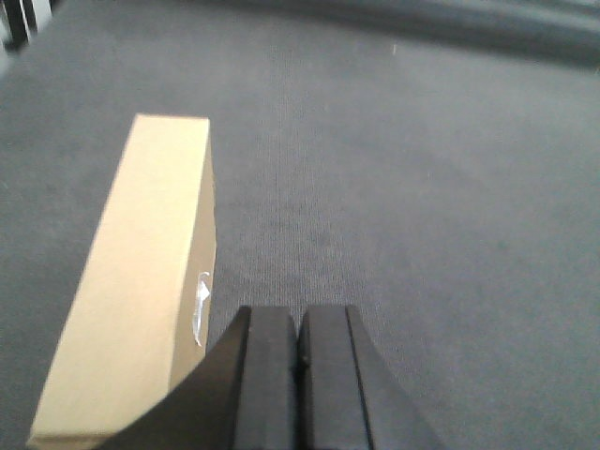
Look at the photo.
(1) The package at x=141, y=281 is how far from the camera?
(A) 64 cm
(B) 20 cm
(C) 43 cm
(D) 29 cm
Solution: (B) 20 cm
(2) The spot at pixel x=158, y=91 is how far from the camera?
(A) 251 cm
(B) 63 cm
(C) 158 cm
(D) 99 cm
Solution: (B) 63 cm
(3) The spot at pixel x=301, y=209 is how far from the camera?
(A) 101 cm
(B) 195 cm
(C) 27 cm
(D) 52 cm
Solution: (D) 52 cm
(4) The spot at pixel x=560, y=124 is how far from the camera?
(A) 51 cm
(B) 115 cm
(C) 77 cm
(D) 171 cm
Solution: (C) 77 cm
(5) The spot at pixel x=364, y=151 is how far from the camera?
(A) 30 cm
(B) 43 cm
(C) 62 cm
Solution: (C) 62 cm
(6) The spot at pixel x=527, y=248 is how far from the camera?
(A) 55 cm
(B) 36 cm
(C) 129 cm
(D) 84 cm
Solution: (A) 55 cm
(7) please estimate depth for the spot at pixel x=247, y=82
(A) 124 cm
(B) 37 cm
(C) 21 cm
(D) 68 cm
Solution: (D) 68 cm
